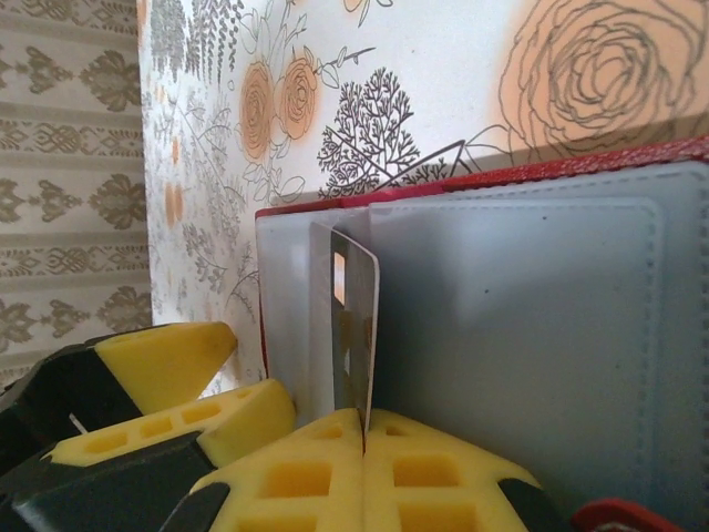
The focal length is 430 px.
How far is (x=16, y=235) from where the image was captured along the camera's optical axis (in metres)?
0.484

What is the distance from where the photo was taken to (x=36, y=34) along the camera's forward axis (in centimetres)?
46.5

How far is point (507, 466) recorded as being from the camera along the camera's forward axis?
6.6cm

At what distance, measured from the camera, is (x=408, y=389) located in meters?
0.097

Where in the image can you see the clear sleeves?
[532,321]

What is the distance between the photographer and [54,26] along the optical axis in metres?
0.471

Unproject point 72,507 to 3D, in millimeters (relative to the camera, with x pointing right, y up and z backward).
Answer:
(-61, -52, -92)

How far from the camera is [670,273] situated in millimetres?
53

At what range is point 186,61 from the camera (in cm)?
27.6

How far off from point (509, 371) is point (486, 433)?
0.55 inches

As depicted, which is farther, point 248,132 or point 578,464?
point 248,132

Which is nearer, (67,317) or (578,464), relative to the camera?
(578,464)

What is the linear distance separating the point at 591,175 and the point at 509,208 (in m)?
0.014

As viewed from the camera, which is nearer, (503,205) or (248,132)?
(503,205)

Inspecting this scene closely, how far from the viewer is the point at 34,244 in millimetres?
494

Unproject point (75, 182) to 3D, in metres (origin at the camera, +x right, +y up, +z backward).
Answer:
(-0.333, 0.098, -0.506)

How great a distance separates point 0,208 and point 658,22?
603mm

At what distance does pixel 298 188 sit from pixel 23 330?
1.710ft
